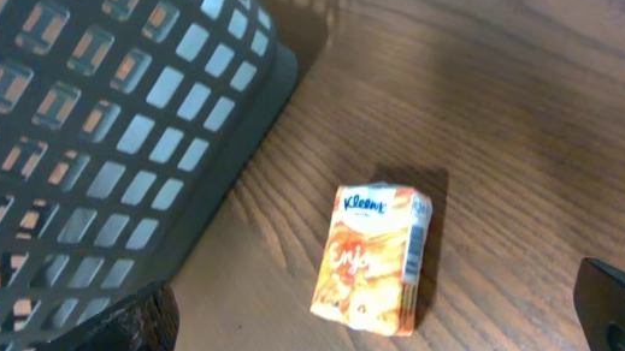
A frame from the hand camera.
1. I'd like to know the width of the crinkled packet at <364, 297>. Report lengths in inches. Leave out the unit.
2.0
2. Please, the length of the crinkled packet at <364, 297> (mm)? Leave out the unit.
77
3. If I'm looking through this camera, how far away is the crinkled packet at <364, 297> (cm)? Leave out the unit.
19.7
